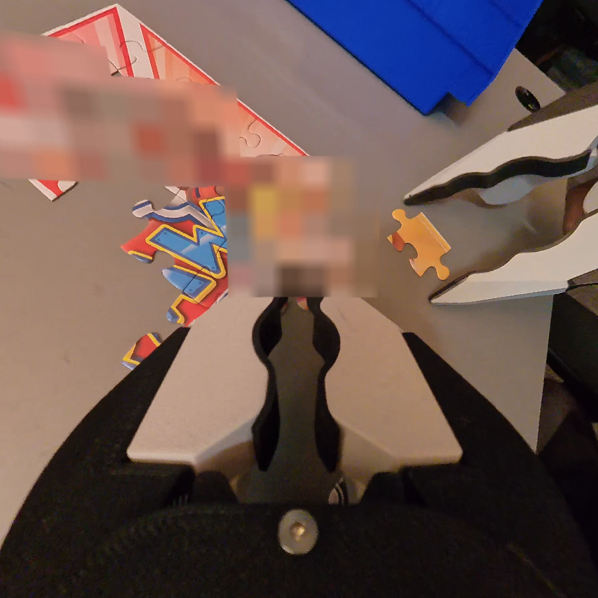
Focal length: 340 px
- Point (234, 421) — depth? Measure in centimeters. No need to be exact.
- 7 centimeters from the camera.
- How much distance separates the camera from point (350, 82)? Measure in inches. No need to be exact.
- Estimated at 10 inches.
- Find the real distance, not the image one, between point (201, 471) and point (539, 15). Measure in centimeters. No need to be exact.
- It comes to 205 centimeters.
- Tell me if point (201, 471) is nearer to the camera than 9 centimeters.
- Yes
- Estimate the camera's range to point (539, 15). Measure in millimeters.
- Looks like 1384 millimeters.
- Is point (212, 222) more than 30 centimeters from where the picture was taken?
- No
